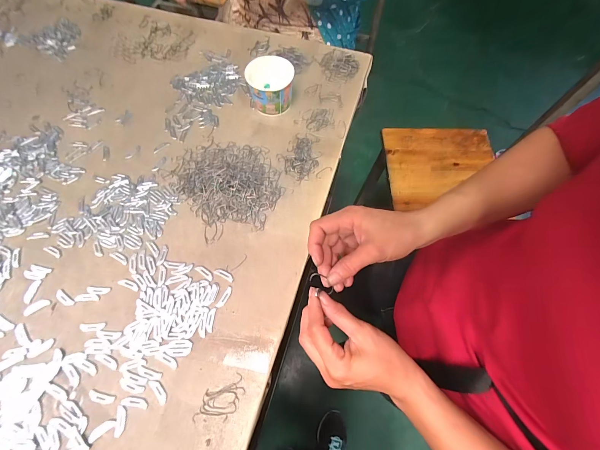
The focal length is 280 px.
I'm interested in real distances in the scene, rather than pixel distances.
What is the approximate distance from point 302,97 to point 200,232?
0.363 metres

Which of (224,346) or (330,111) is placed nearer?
(224,346)

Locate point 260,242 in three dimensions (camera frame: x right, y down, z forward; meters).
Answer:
(-0.068, 0.030, 0.479)

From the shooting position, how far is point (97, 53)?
65.5cm

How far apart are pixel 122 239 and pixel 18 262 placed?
16.5 centimetres

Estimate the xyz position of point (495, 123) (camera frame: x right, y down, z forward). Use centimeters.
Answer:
(133.5, -69.4, 190.0)

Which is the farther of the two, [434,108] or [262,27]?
[434,108]

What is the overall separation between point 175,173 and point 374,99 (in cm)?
158.7

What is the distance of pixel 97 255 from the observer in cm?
46.5

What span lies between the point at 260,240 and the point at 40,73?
65.2cm

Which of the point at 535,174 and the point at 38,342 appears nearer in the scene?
the point at 535,174

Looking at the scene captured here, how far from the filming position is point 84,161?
53.7 cm

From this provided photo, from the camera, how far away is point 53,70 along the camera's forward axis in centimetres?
63.3

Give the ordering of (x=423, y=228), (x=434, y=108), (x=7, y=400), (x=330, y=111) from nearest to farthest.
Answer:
(x=423, y=228), (x=7, y=400), (x=330, y=111), (x=434, y=108)

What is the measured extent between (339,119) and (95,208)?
495mm

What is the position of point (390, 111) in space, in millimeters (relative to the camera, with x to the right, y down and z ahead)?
(587, -737, 1803)

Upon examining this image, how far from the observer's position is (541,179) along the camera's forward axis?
0.933 ft

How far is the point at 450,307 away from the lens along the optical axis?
1.020 ft

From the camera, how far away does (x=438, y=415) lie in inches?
9.65

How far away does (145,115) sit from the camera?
58.5cm

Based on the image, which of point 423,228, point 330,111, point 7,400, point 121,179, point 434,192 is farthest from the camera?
point 434,192

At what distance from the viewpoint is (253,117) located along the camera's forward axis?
58.5cm

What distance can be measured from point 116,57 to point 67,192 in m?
0.362
